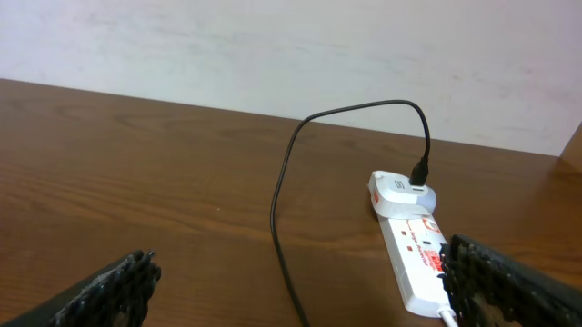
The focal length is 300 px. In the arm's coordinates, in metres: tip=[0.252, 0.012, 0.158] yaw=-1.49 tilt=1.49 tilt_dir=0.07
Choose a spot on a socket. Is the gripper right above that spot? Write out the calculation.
Socket: pixel (414, 245)
Going straight down, the gripper lands: below the image
Error right in the image: about 0.146 m
Error up in the image: about 0.158 m
Image right, in the arm's axes = (cos(yaw), sin(yaw)) = (cos(-1.49), sin(-1.49)) = (0.081, -0.997)
Image up, in the arm's axes = (-sin(yaw), cos(yaw)) = (0.997, 0.081)
Move = error right * image right + error up * image up = 0.146 * (0.081, -0.997) + 0.158 * (0.997, 0.081) = (0.169, -0.133) m
New position = tip + move = (0.252, 0.012) + (0.169, -0.133) = (0.421, -0.121) m
Distance to move = sqrt(0.169^2 + (-0.133)^2) = 0.215 m
Lined up (within 0.02 m)? 0.215 >= 0.02, so no
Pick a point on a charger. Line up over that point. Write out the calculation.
Charger: pixel (397, 189)
Going straight down, the gripper lands: below the image
Error right in the image: about 0.137 m
Error up in the image: about 0.213 m
Image right, in the arm's axes = (cos(yaw), sin(yaw)) = (cos(-1.49), sin(-1.49)) = (0.081, -0.997)
Image up, in the arm's axes = (-sin(yaw), cos(yaw)) = (0.997, 0.081)
Move = error right * image right + error up * image up = 0.137 * (0.081, -0.997) + 0.213 * (0.997, 0.081) = (0.223, -0.119) m
New position = tip + move = (0.252, 0.012) + (0.223, -0.119) = (0.475, -0.107) m
Distance to move = sqrt(0.223^2 + (-0.119)^2) = 0.253 m
Lined up before moving (within 0.02 m)? 0.253 >= 0.02, so no
